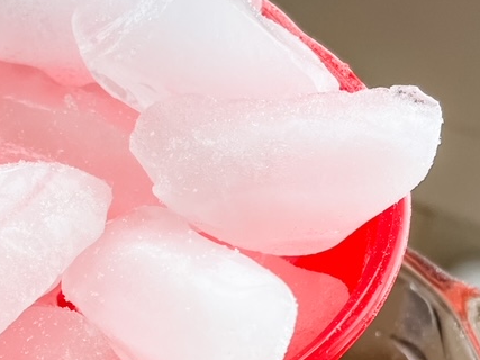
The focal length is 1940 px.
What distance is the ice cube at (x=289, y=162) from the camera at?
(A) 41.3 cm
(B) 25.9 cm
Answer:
(B)
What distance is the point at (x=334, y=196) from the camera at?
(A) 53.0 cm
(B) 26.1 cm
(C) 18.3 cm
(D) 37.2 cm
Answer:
(B)
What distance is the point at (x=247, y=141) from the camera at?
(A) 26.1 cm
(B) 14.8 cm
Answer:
(A)
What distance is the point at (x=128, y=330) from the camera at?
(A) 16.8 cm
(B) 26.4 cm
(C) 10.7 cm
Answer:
(B)
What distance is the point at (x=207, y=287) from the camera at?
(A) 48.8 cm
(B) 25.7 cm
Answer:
(B)
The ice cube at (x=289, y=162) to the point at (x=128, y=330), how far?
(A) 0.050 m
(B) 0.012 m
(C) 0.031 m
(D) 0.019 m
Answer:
(C)
